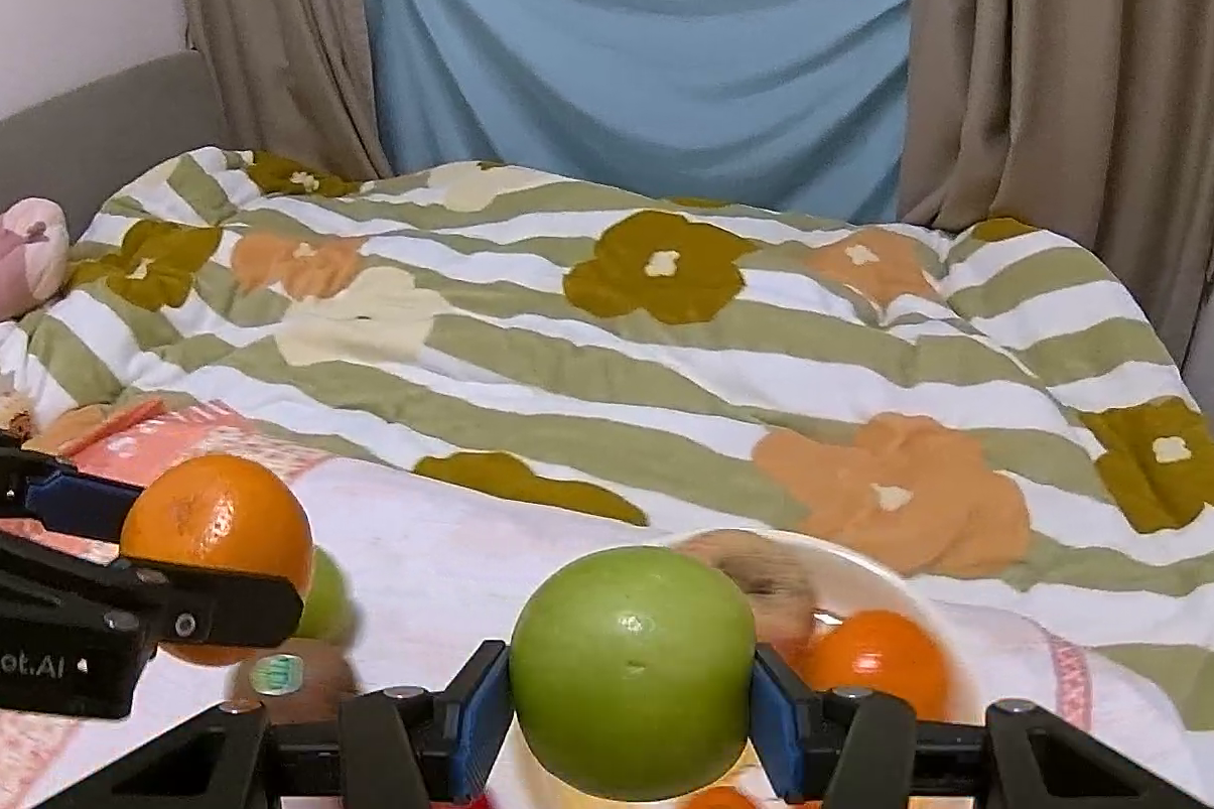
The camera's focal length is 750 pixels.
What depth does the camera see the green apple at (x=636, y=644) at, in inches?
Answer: 4.7
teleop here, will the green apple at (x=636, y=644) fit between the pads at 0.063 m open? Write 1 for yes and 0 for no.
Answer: 1
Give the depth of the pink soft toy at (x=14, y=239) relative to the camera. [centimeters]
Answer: 81.4
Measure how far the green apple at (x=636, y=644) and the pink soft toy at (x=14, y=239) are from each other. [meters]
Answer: 1.221
